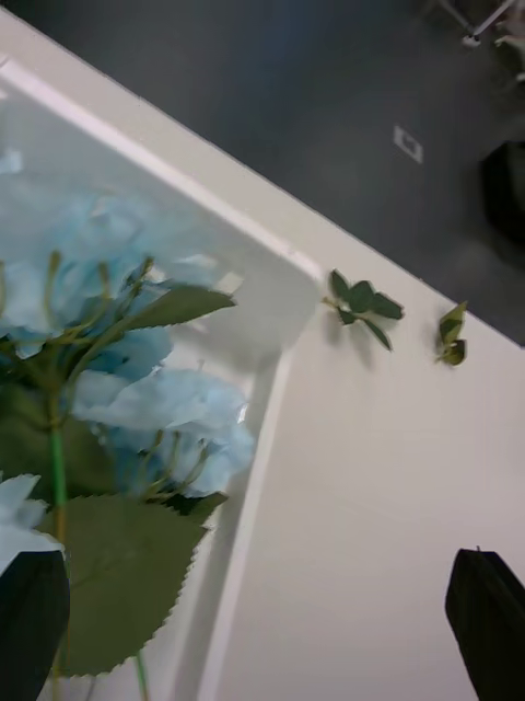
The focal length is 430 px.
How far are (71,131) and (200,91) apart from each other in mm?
1620

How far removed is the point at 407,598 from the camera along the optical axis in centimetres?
41.7

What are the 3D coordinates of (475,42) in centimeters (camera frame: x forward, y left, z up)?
(368.5, -186.8, 268.2)

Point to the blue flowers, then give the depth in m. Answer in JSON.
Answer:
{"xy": [131, 362], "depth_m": 0.235}

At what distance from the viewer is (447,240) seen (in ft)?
7.414

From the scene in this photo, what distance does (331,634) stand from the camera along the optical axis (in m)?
0.362

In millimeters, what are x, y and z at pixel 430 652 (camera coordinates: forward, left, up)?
(411, -165, -292)

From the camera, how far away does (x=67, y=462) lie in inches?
7.91

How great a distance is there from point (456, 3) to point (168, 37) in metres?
3.354

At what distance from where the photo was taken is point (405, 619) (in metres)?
0.407

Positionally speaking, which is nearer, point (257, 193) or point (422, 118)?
point (257, 193)

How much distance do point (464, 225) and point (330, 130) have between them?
0.978 meters

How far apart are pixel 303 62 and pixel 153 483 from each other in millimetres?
2388

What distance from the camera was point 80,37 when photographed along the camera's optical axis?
1.393m

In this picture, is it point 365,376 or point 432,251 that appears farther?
point 432,251

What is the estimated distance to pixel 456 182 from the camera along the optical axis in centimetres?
255.4

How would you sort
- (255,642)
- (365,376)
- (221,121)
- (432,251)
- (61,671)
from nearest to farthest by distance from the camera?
(61,671) < (255,642) < (365,376) < (221,121) < (432,251)

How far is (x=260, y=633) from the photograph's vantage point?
1.082 ft
